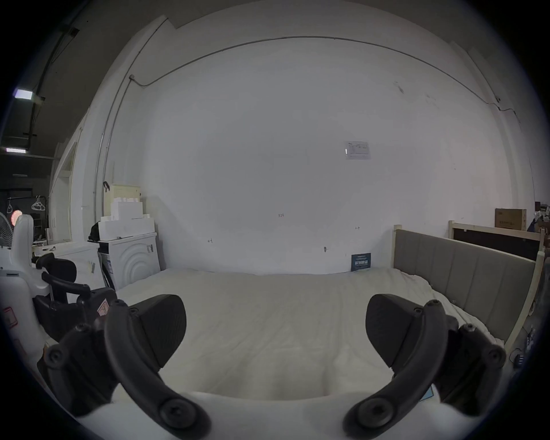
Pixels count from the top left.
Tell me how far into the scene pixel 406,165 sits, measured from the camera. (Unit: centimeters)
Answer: 109.6 cm
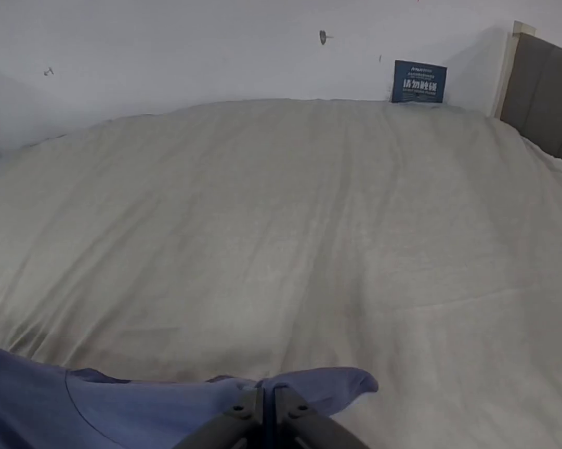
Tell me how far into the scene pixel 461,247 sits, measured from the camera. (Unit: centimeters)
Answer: 36.4 cm
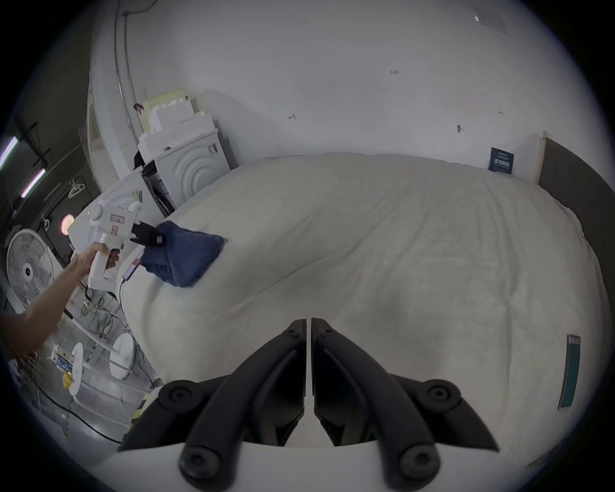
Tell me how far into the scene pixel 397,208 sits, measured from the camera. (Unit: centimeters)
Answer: 42.8 cm
